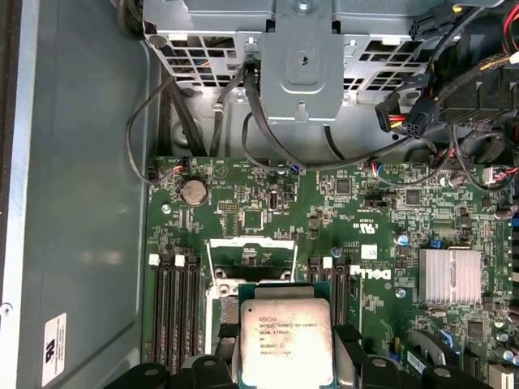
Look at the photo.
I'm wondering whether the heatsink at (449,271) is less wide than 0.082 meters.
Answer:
yes
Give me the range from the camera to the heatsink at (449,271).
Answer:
0.249 meters
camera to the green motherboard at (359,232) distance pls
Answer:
0.264 meters
